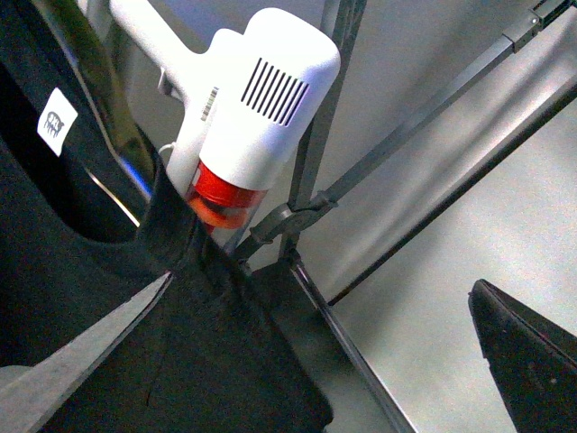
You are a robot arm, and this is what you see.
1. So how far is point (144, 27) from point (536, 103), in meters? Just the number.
0.810
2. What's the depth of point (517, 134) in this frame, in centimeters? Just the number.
83.2
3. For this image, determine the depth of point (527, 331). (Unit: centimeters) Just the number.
7.9
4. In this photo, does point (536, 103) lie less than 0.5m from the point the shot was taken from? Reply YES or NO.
NO
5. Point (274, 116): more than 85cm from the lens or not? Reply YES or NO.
NO
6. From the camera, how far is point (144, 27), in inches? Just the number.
13.9
